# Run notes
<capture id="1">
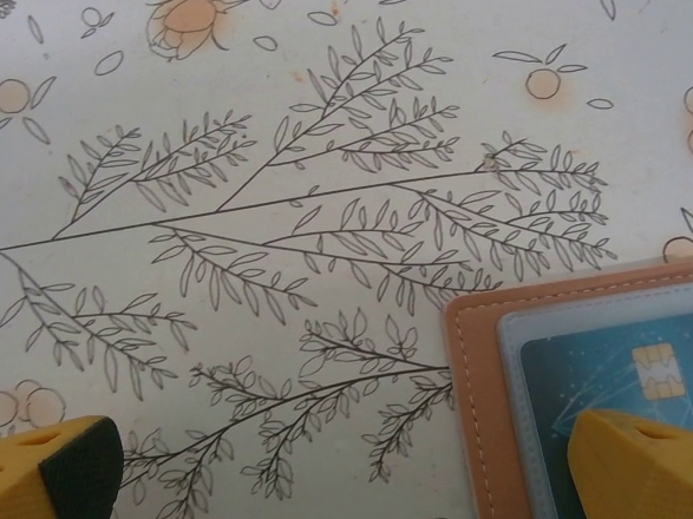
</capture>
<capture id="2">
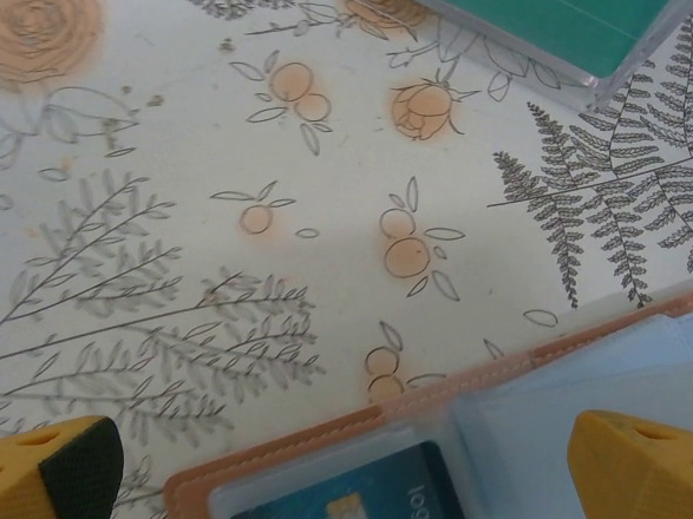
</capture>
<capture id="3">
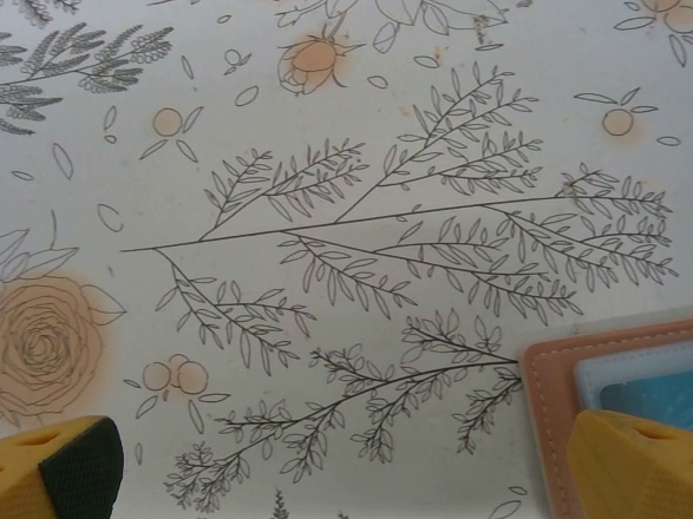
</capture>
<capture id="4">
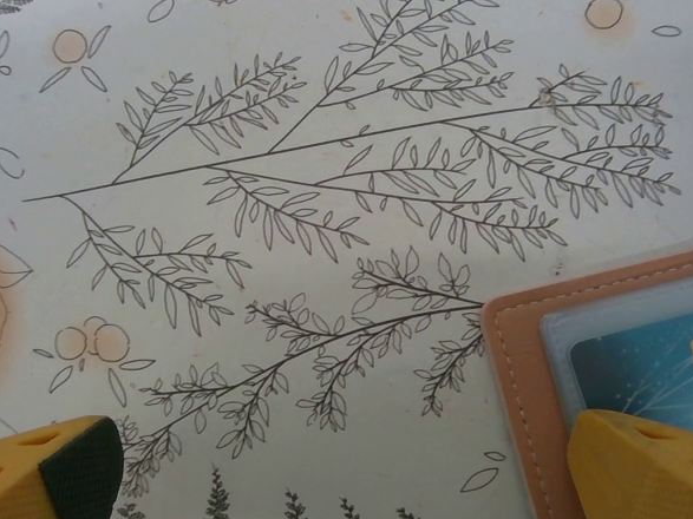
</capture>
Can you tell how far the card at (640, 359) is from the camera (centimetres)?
9.9cm.
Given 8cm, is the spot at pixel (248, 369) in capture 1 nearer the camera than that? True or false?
False.
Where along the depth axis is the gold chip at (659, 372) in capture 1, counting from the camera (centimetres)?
10.4cm.
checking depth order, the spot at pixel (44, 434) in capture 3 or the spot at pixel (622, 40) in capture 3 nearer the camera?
The spot at pixel (44, 434) in capture 3.
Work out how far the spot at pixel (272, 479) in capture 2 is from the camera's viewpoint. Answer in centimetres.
11.2cm.
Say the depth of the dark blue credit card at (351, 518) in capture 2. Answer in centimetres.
10.9cm.
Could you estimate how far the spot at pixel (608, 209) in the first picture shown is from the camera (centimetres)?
11.2cm.
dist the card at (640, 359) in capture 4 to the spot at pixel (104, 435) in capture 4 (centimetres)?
11.1cm.
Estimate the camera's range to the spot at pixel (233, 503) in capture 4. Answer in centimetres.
10.6cm.
